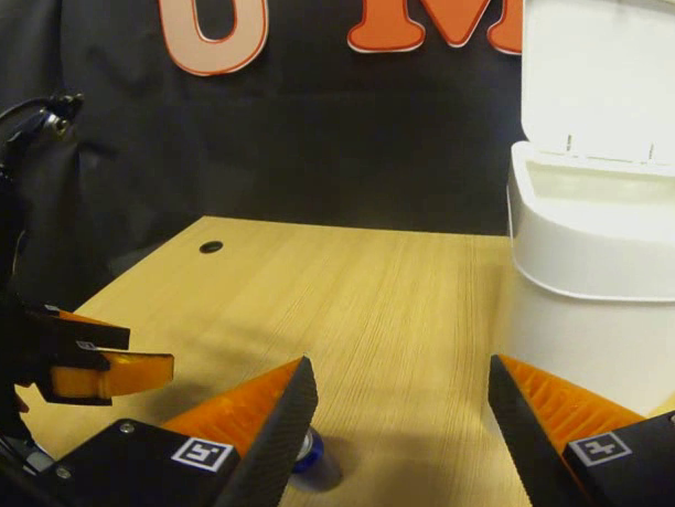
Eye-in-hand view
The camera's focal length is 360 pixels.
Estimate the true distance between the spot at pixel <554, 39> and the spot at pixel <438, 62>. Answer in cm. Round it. approx 24 cm
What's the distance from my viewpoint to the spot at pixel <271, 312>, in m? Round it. I'd say 0.55 m.
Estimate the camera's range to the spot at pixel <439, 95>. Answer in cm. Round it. I'd estimate 46 cm.
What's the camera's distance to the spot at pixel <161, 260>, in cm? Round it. Maybe 72 cm.
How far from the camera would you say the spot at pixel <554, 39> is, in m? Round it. Looks like 0.20 m.
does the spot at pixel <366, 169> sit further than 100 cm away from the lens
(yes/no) no
